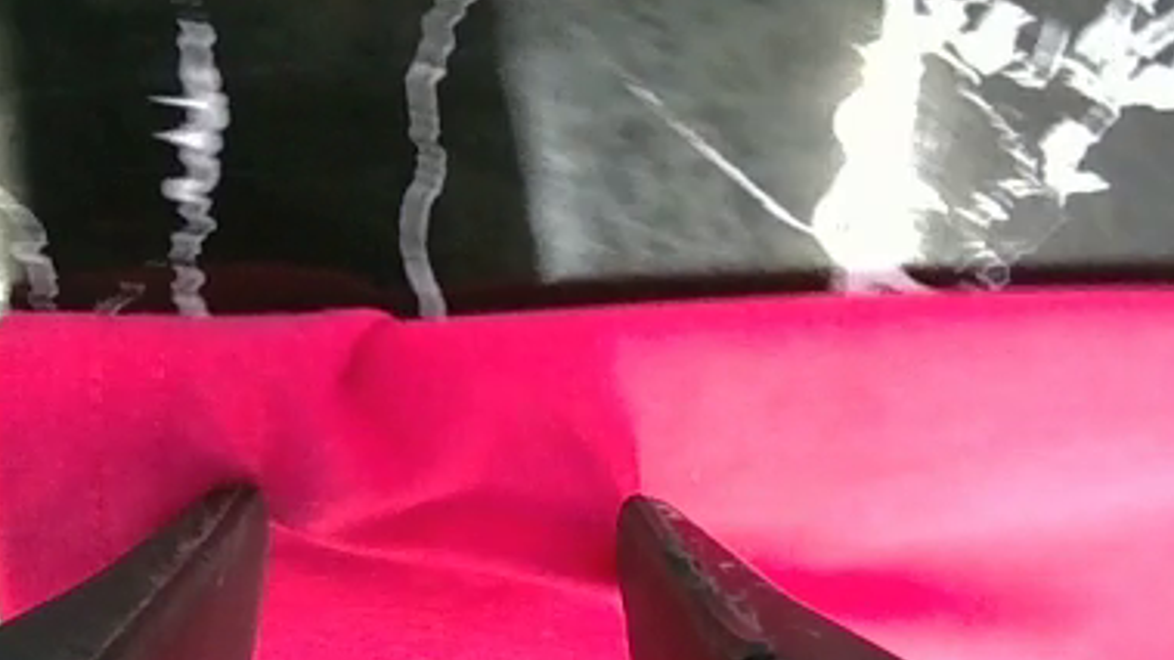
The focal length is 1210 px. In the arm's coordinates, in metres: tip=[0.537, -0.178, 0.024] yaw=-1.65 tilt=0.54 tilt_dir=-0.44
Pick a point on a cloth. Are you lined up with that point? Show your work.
Cloth: pixel (1002, 481)
Spot straight below the gripper: (432, 521)
Error right in the picture ≈ 0.076 m
Error up in the picture ≈ 0.001 m
Picture right, in the arm's axes = (cos(yaw), sin(yaw)) = (cos(-1.65), sin(-1.65)) = (-0.079, -0.997)
Picture up, in the arm's axes = (-sin(yaw), cos(yaw)) = (0.997, -0.079)
Move = error right × picture right + error up × picture up = 0.076 × (-0.079, -0.997) + 0.001 × (0.997, -0.079) = (-0.005, -0.076) m
Target = tip + move = (0.537, -0.178) + (-0.005, -0.076) = (0.532, -0.254) m
Length of the move = √((-0.005)² + (-0.076)²) = 0.076 m
Lined up (within 0.02 m)? 0.076 ≥ 0.02, so no
